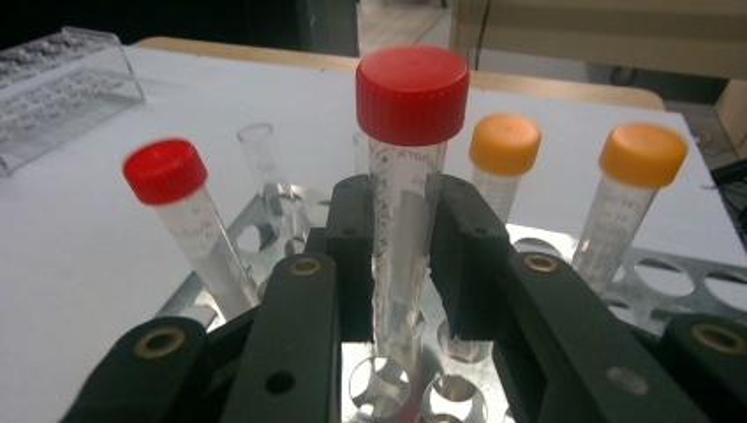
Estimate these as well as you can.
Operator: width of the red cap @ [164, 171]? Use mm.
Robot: 20 millimetres
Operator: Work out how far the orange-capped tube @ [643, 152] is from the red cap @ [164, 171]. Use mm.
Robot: 135 millimetres
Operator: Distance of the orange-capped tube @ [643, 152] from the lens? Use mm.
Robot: 108 millimetres
